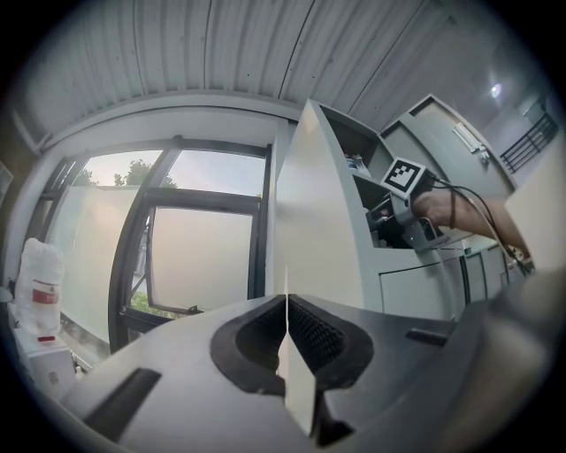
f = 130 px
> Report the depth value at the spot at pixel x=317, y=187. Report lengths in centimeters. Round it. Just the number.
23
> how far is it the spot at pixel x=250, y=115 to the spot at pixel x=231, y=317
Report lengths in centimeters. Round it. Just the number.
136
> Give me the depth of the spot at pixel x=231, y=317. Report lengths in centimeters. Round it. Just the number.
7
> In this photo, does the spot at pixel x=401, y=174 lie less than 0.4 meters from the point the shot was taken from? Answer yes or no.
Yes.
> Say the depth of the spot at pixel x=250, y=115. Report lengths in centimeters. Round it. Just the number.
93
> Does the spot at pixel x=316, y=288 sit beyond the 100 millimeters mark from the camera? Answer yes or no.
Yes.
